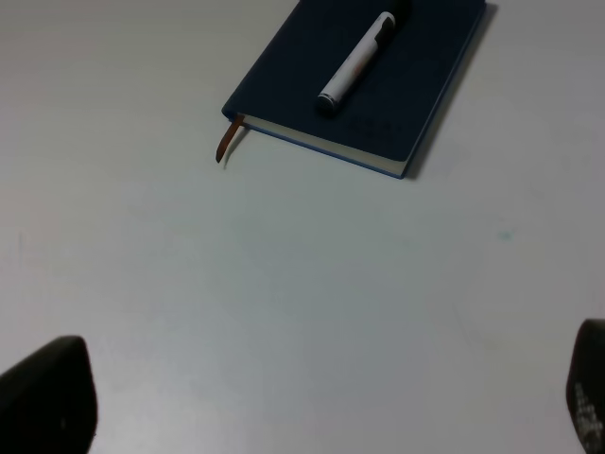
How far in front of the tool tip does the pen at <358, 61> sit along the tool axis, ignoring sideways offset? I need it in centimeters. ~35.1 centimeters
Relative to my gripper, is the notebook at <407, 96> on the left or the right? right
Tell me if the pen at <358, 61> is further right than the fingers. yes
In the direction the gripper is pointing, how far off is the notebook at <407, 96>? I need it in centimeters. ~33.8 centimeters
